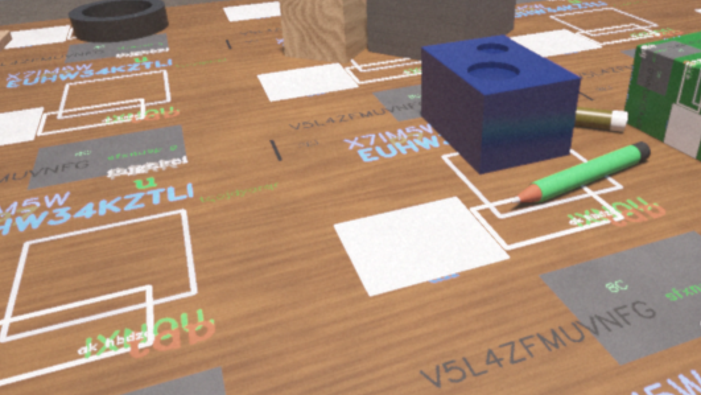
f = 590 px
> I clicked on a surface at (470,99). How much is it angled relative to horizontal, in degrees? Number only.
90
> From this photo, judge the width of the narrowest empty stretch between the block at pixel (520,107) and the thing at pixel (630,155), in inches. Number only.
0.9
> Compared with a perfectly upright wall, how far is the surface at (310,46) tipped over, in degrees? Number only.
0
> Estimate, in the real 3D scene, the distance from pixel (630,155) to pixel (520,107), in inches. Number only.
3.1
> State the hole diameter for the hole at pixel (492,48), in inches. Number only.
0.9
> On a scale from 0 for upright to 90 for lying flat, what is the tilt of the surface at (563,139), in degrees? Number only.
0
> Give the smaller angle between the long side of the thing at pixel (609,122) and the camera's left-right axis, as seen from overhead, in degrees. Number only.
23
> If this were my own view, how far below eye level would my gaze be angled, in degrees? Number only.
33
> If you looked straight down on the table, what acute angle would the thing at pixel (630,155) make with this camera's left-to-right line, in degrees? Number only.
28
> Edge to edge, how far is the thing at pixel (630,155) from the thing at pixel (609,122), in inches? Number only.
1.2
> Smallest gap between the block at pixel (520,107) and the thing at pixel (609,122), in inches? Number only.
0.6
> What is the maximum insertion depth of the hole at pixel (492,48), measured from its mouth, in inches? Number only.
0.2
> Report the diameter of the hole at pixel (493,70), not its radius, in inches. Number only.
1.4
